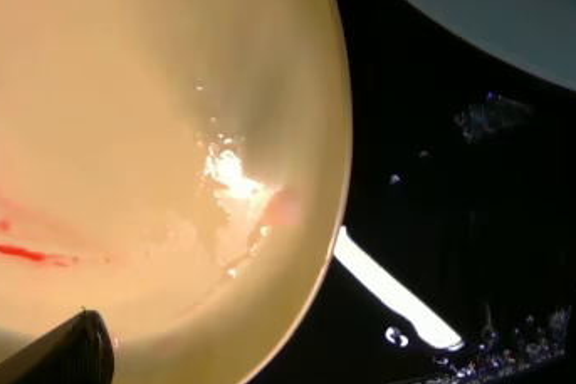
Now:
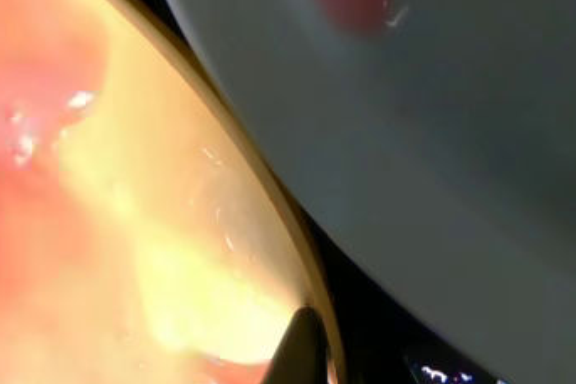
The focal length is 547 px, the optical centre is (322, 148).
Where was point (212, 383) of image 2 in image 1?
[207, 126]
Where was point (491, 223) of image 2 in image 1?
out of view
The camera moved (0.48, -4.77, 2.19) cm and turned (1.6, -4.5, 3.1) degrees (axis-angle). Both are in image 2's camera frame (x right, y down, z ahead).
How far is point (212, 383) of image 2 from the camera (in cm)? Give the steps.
Match in image 1: (207, 126)
Lens distortion: small
With the camera's turn undone = (207, 126) rotated by (-1.6, 4.5, -3.1) degrees = (251, 146)
Shift in y = 146 - 383 = -237 px
Pixels from centre = 146 - 148 = -2 px
Depth = (focal length × move down - pixels from centre × move ahead) / shift = (547 × (-4.77) - (-2) × 2.19) / (-237) = (-2609.19 - (-4.38)) / (-237) = -2604.81 / (-237) = 11.0 cm
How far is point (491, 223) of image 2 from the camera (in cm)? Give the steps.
Match in image 1: out of view, so can't triangulate
Estimated depth ≈ 8.0 cm
